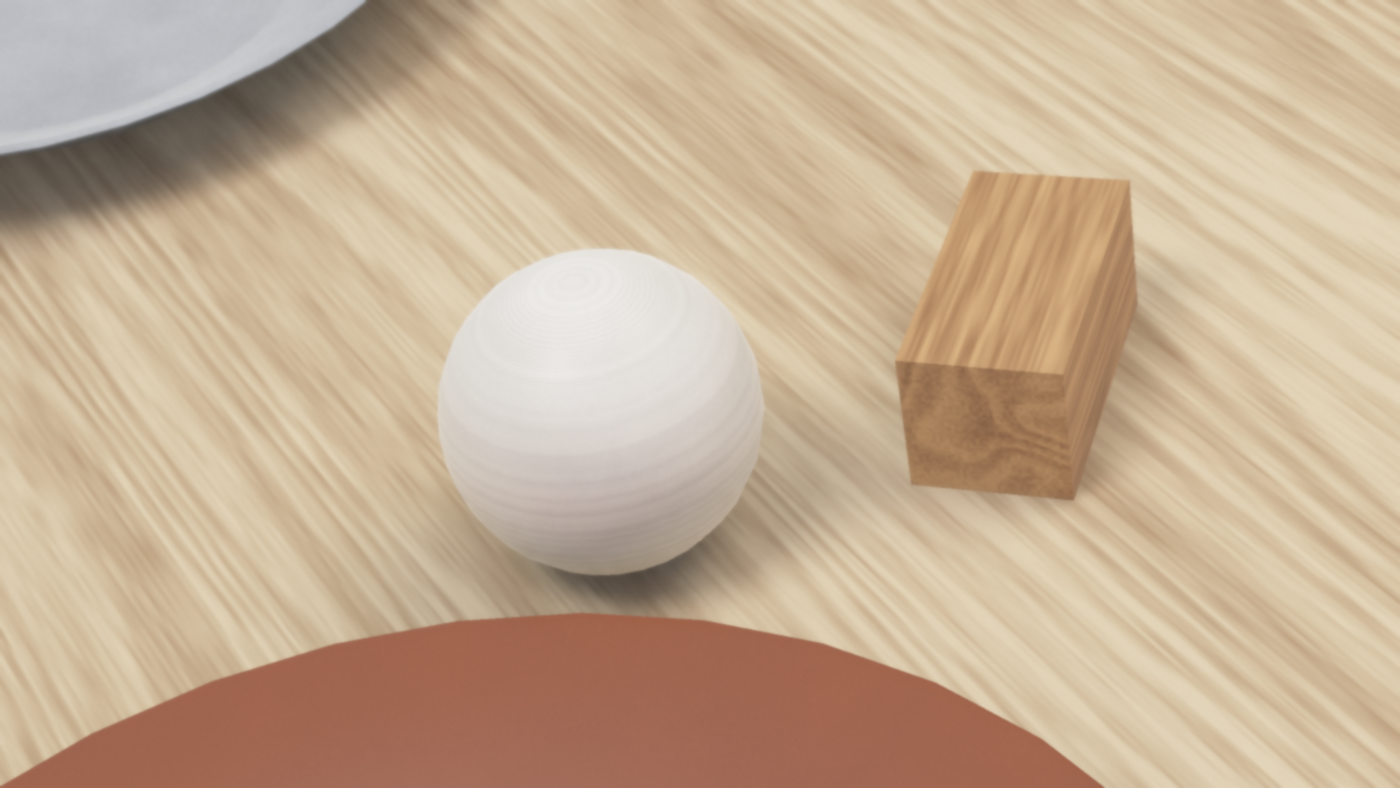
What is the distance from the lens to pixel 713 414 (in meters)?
0.48

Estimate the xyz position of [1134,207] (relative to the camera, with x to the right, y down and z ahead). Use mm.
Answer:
(85, -36, 570)

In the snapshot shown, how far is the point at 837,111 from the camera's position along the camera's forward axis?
611 millimetres

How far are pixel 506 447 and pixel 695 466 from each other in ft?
0.10

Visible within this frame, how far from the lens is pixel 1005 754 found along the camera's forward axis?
0.44m

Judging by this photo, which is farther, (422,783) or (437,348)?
(437,348)

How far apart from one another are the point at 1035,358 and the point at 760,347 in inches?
2.95

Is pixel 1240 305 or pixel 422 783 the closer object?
pixel 422 783

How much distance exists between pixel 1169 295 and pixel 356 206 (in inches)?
6.82

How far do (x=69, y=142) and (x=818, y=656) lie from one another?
25.2 cm

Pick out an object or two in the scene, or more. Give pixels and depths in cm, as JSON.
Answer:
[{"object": "ball", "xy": [600, 411], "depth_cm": 47.1}]

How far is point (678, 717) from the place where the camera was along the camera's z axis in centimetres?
45.9

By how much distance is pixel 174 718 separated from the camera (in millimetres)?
470

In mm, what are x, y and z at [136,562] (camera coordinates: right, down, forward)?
(-102, 31, 529)

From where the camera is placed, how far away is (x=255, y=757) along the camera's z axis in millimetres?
465

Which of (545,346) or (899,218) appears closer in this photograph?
(545,346)

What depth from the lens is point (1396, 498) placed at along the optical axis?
494 millimetres

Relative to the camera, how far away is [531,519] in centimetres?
48.0
